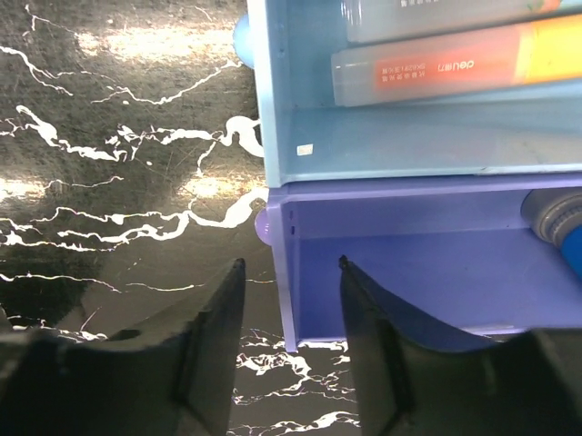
1. How far should you strafe to line up with the blue-capped cylinder near (550, 213)? Answer in m. Tell me briefly.
Roughly 0.128 meters right.
2. Project the fingertip-to-blue-capped cylinder near (550, 213) vector onto the approach axis: how long is it? Answer in m. Tell me briefly.
0.033 meters or so.
